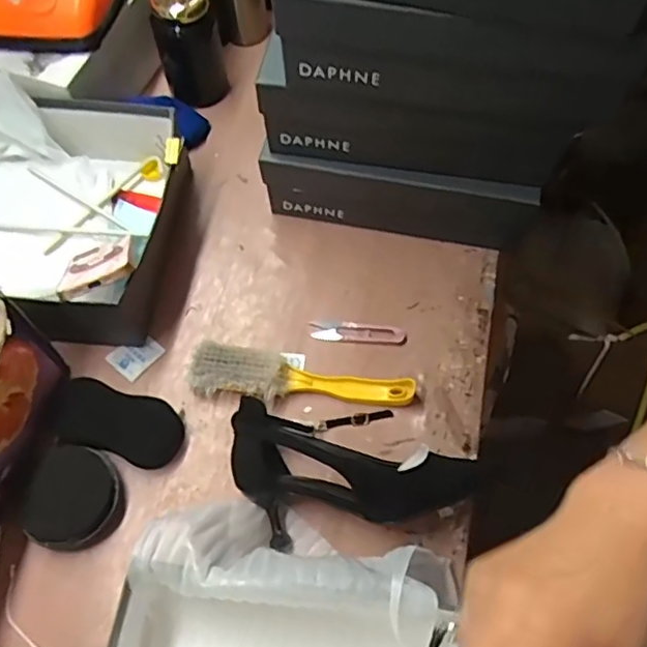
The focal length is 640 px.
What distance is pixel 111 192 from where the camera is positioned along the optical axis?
77.0cm

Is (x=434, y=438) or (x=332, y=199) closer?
(x=434, y=438)

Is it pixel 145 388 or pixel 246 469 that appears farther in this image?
pixel 145 388

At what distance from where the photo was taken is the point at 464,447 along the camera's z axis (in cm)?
63.3

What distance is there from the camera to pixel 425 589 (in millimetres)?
488

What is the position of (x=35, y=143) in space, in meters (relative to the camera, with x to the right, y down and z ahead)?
(-0.321, -0.201, 0.726)

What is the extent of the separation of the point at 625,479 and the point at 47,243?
0.636 metres

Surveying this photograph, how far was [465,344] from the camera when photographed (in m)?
0.676

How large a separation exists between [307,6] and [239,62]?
0.363m

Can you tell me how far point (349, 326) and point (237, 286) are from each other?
13.6cm

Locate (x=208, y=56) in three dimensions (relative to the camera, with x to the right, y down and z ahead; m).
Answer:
(-0.139, -0.325, 0.789)

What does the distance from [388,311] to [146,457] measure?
297mm

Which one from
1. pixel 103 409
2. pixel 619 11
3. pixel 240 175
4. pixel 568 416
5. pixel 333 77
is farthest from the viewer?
pixel 568 416

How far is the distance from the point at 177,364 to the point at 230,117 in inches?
13.33

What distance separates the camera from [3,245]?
0.718m

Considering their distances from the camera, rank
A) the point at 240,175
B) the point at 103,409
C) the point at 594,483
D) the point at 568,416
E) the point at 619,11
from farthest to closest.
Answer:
1. the point at 568,416
2. the point at 240,175
3. the point at 103,409
4. the point at 619,11
5. the point at 594,483

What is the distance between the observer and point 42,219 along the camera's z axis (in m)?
0.731

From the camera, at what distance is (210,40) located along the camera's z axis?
2.544ft

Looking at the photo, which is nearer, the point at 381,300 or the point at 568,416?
the point at 381,300

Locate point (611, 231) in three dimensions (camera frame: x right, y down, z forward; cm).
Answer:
(52.9, -16.9, 116.5)

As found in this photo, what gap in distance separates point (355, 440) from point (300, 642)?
7.56 inches

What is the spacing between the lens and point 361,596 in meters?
0.494

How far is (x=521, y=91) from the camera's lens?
1.729 feet
